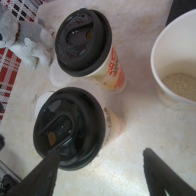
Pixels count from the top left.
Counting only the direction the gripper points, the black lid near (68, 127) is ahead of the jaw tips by 3 cm.
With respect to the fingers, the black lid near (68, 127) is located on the left.
